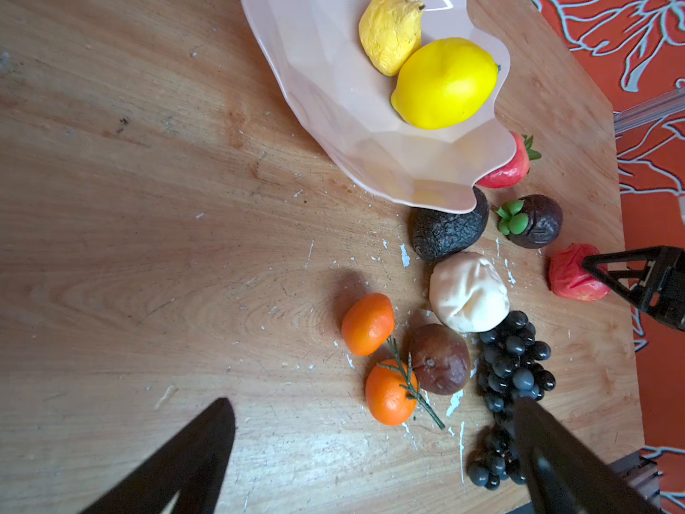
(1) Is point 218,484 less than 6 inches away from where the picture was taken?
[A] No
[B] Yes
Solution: B
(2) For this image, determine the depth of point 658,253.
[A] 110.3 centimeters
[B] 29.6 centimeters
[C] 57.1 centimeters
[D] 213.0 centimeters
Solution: B
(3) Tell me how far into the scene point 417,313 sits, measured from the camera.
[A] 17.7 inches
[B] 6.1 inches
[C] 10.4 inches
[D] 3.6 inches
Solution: C
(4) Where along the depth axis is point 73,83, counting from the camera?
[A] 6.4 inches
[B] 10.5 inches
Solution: A
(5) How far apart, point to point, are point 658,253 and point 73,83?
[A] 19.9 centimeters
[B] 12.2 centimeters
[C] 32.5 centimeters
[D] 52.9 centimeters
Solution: D
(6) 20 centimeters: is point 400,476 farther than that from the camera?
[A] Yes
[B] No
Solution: A
